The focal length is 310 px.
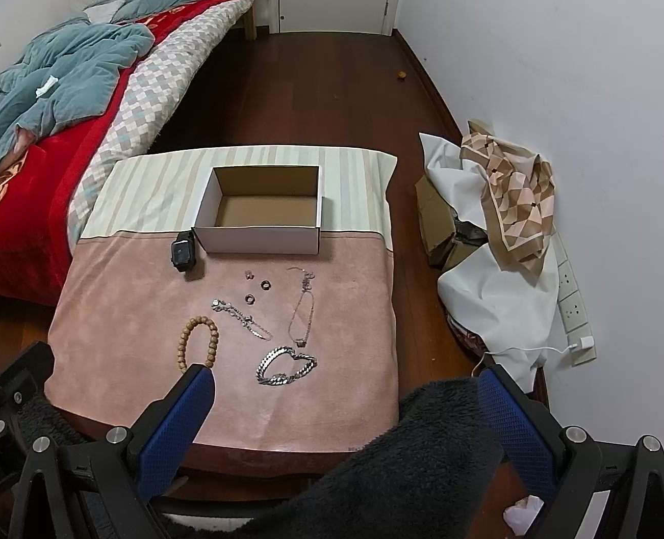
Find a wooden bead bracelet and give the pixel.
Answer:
(199, 341)

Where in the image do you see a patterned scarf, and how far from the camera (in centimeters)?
[517, 196], 71.1 centimeters

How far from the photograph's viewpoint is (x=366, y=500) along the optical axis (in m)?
0.255

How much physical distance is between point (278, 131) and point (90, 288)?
1.061 meters

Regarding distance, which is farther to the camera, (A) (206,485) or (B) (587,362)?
(A) (206,485)

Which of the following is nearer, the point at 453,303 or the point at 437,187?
the point at 453,303

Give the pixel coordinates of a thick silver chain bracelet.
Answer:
(286, 365)

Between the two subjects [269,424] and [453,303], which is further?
[453,303]

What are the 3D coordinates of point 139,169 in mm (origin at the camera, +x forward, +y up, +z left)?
(544, 210, 403)

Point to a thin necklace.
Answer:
(304, 305)

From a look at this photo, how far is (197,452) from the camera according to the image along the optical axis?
0.327m

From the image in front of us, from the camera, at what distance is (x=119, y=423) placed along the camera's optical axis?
329 mm

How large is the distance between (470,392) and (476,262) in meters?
0.550

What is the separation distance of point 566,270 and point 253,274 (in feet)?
2.448

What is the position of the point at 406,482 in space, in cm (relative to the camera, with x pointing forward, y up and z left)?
(25.7, -21.4, -7.3)

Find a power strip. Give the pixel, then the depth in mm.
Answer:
(573, 308), 623 mm

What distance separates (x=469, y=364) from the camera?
82.5 centimetres

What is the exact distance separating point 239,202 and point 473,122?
2.793 feet

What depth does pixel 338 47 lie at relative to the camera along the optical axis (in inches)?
68.23

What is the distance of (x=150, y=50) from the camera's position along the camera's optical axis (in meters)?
0.781

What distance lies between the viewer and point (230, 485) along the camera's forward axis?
0.656 metres

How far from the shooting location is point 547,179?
26.81 inches

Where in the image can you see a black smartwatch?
(184, 250)
